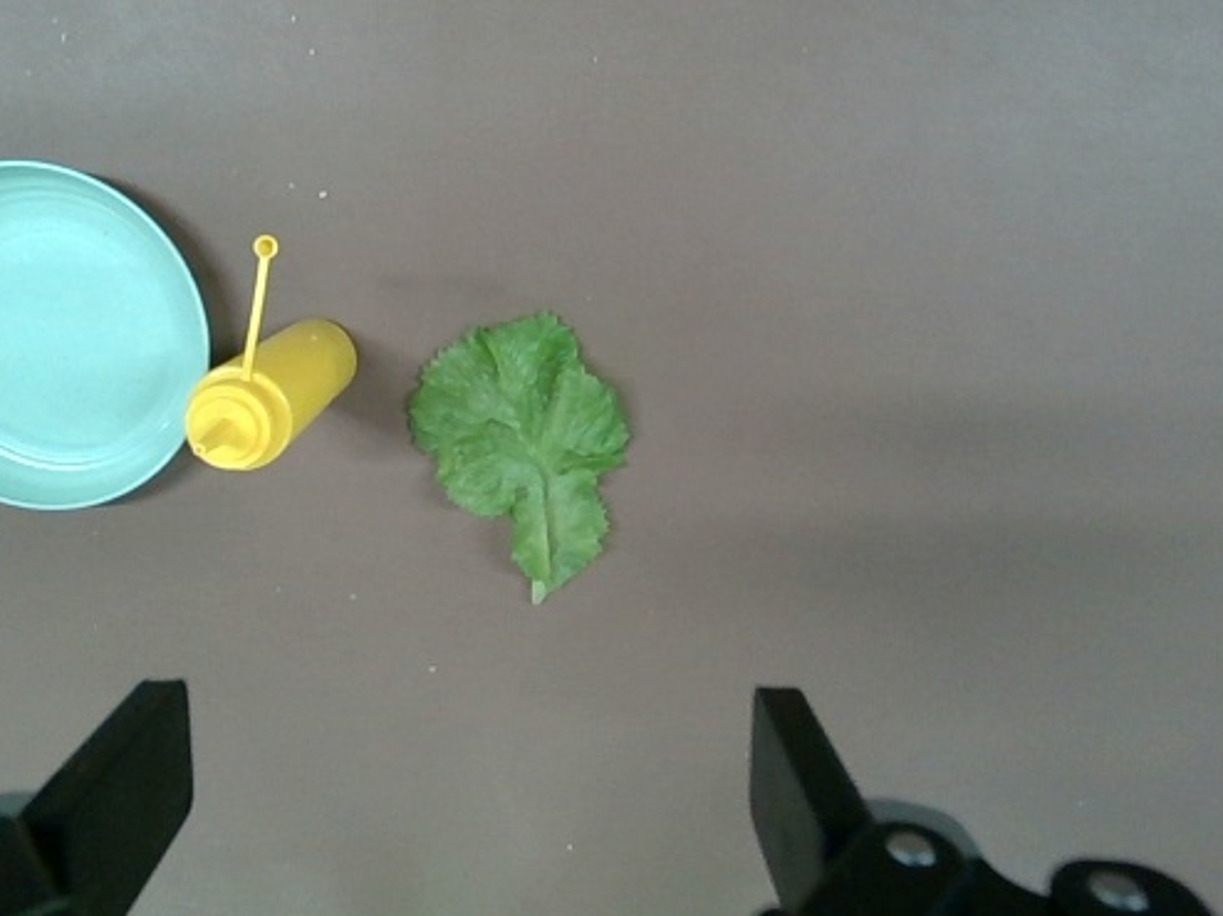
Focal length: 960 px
(1) If a zoomed-in crop is centered on the bottle at (271, 397) and I want it on the lettuce at (526, 434) instead, which way do I slide the crop, left or right?
A) right
B) left
Solution: A) right
(2) Would pulling the bottle at (271, 397) to the left bring it closer to the centre of the photo?
A) yes
B) no
Solution: B) no
